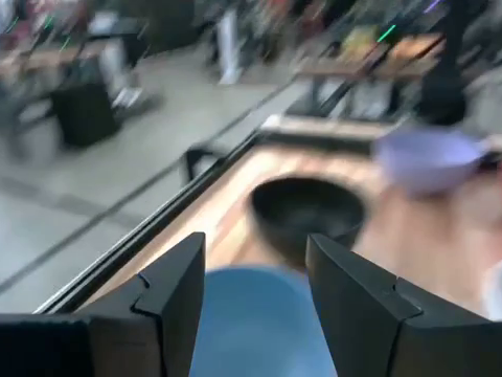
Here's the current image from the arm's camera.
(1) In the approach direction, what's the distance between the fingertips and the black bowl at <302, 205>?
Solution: 34.1 cm
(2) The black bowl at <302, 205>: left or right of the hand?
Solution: Right
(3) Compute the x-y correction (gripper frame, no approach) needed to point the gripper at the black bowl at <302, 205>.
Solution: 8.8 cm to the right, 12.4 cm down
